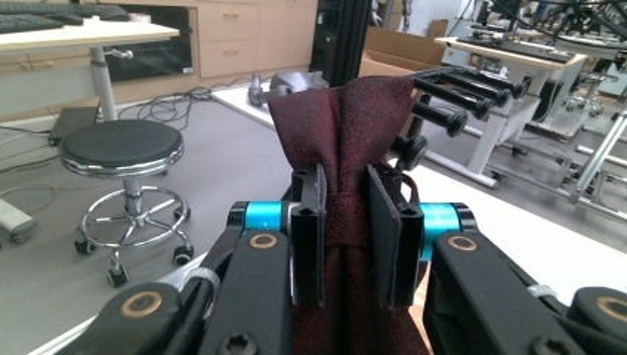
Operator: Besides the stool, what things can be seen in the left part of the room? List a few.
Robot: A desk, wooden cabinets with drawers, cables
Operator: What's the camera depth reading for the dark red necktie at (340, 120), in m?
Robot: The depth is 0.13 metres.
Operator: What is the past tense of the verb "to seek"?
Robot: Sought
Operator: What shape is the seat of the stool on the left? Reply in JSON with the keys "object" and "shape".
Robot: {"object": "stool seat", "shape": "round"}
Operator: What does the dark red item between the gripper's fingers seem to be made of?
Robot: It seems to be made of woven fabric.
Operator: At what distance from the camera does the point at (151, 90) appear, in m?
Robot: I'd say 2.30 metres.
